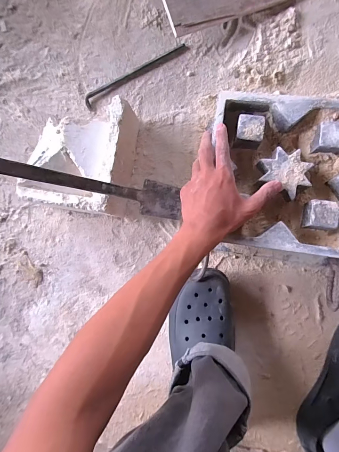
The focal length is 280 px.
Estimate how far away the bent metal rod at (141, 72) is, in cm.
56.1
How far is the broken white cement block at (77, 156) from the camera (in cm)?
52.3
